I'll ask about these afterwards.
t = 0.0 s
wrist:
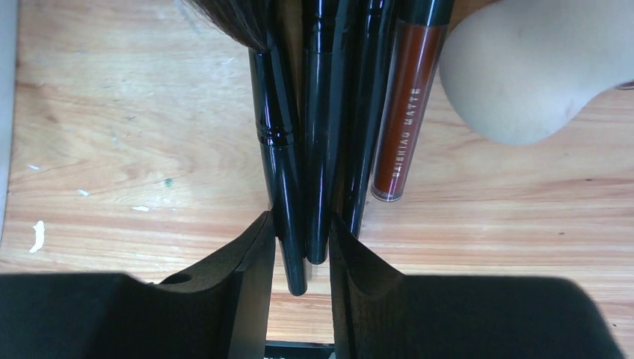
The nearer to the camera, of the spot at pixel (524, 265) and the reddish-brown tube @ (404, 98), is the reddish-brown tube @ (404, 98).
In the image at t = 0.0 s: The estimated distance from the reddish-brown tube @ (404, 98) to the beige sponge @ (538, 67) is 3.6 centimetres.
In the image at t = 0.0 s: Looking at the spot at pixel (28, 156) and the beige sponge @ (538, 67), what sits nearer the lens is the beige sponge @ (538, 67).
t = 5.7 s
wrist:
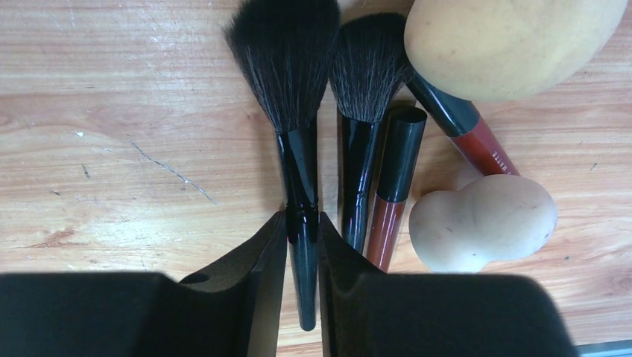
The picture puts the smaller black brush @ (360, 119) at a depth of 10.9 centimetres.
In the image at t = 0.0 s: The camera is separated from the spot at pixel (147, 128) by 12.5 centimetres.
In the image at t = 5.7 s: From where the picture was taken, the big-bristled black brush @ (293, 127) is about 10.8 centimetres away.
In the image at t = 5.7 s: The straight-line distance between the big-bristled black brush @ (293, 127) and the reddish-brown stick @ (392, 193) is 5.1 centimetres.
